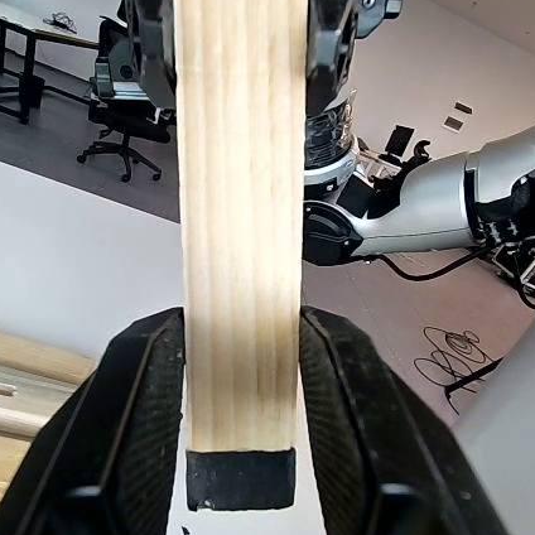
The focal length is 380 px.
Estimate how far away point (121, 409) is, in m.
0.06
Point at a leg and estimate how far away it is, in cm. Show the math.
Pixel: (241, 216)
Endpoints: (182, 237), (302, 237)
Size in pixels = 302 - 182 = 120 px
True size ≈ 3.0 cm
Depth = focal length · true size / size in pixels = 380 · 3.0 / 120 = 9.5 cm
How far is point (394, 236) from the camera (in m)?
0.32
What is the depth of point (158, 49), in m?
0.09
